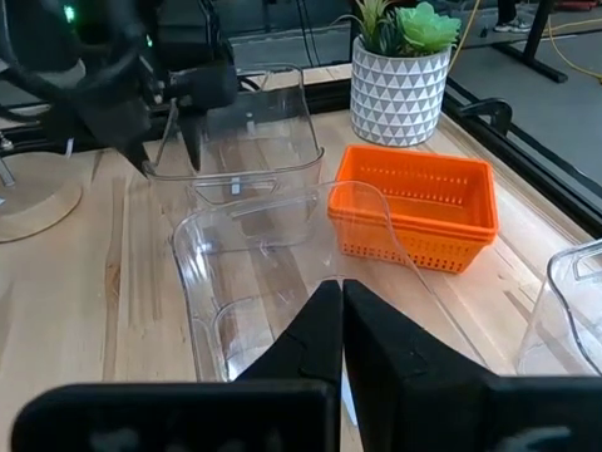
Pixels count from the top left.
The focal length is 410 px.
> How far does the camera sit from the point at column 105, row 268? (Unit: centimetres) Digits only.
42.9
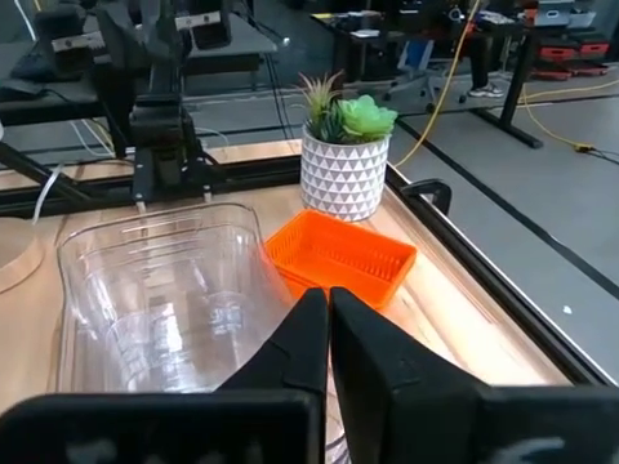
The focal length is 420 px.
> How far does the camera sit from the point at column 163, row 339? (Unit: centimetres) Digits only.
45.6
